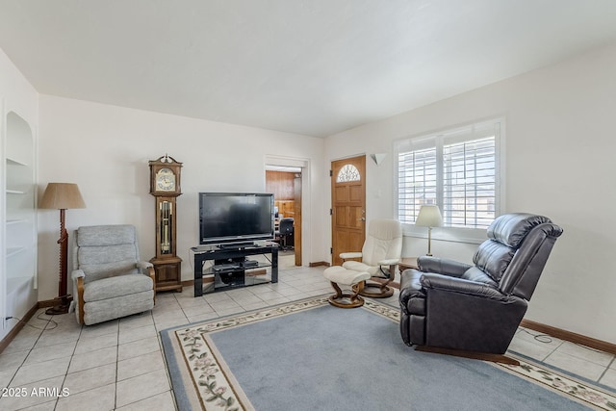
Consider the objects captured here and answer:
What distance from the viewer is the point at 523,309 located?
7.12ft

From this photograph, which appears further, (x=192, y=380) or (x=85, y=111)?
(x=85, y=111)

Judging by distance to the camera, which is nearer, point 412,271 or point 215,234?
point 412,271

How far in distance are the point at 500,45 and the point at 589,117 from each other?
103 centimetres

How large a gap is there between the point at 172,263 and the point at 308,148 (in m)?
3.10

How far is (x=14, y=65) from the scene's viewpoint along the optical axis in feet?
9.01

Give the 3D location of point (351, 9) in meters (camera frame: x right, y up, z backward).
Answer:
(0.30, 1.32, -1.95)

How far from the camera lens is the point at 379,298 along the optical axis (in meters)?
3.74

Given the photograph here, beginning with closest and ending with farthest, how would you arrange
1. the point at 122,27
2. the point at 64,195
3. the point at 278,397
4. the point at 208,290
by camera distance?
the point at 278,397 < the point at 122,27 < the point at 64,195 < the point at 208,290

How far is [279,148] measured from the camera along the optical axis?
17.2 feet

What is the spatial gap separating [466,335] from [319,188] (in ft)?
12.6

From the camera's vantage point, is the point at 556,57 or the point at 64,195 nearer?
the point at 556,57

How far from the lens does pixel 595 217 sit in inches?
98.3

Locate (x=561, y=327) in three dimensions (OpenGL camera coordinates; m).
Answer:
(2.34, -1.13, -2.68)

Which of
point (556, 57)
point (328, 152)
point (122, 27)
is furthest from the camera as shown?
point (328, 152)

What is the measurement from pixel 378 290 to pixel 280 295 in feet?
4.58

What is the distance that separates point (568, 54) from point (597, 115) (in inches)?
23.6

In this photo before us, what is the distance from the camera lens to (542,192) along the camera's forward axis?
2809mm

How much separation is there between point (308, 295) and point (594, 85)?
11.8ft

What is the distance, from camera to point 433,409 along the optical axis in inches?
68.0

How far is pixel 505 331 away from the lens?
2207 mm

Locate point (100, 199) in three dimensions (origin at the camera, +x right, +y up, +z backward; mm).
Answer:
(-2720, 76, -3799)

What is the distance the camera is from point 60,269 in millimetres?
3334
